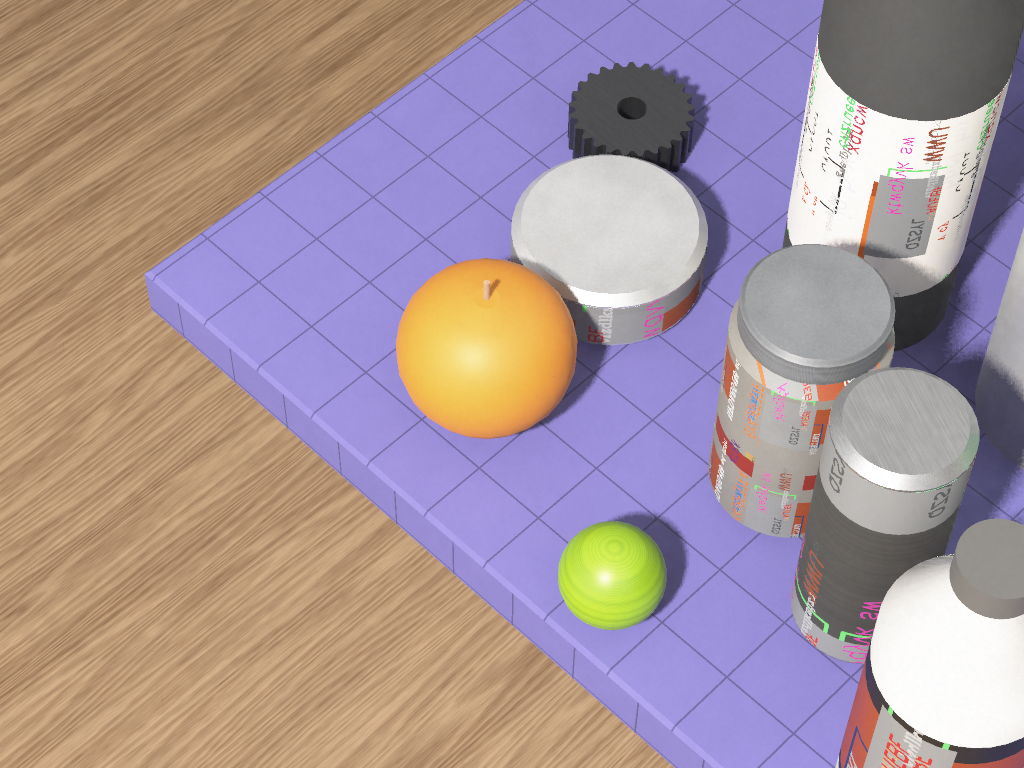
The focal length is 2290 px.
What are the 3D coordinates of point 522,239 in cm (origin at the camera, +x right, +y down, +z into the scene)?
(0.4, -6.2, 98.1)

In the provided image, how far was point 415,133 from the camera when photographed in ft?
3.483

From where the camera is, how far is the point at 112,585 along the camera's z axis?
6.600ft

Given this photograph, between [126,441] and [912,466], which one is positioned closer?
[912,466]

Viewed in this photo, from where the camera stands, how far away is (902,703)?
77.0 centimetres

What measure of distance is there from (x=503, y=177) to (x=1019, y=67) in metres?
0.255

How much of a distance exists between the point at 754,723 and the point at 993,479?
15.5 centimetres

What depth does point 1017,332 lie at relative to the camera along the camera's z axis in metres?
0.909

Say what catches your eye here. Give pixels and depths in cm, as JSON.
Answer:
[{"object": "jar", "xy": [792, 377], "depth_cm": 84.6}]

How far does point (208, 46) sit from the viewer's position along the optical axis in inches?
93.91

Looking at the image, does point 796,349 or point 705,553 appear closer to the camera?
point 796,349

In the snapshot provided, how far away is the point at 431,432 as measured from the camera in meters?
0.965

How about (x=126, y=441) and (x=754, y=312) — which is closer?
(x=754, y=312)

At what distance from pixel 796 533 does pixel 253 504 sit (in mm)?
1187

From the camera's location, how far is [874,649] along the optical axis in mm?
782

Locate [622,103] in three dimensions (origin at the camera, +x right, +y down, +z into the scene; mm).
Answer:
(51, -128, 1048)

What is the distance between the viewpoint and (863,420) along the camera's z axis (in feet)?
2.652

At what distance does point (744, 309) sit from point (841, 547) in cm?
9.5
